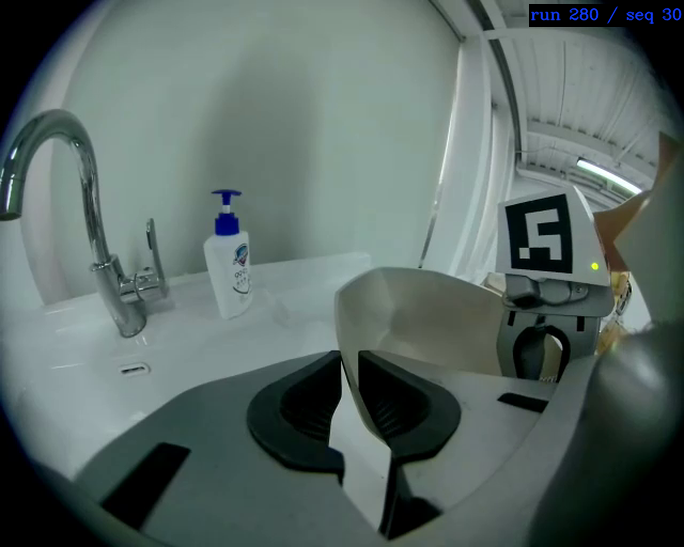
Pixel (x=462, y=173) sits 0.811 m from the camera.
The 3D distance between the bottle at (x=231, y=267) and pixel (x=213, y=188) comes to 0.243 m.
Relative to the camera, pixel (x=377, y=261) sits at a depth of 0.704 m.
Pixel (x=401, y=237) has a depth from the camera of 0.744 m.
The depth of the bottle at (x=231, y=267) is 0.178 m.
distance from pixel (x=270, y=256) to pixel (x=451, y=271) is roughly 1.202 m
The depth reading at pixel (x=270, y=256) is 0.411 m.
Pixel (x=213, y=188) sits 0.267 m from the camera.
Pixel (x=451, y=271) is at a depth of 1.088 m.
